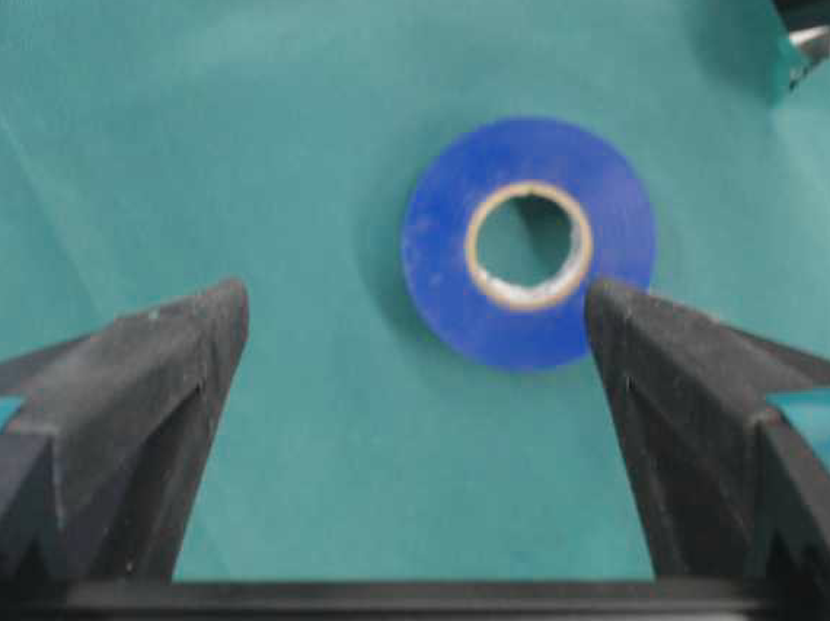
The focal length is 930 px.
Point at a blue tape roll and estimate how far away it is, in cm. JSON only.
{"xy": [501, 330], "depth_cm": 27.9}
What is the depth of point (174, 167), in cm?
29.0
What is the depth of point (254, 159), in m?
0.290
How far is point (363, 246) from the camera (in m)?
0.293
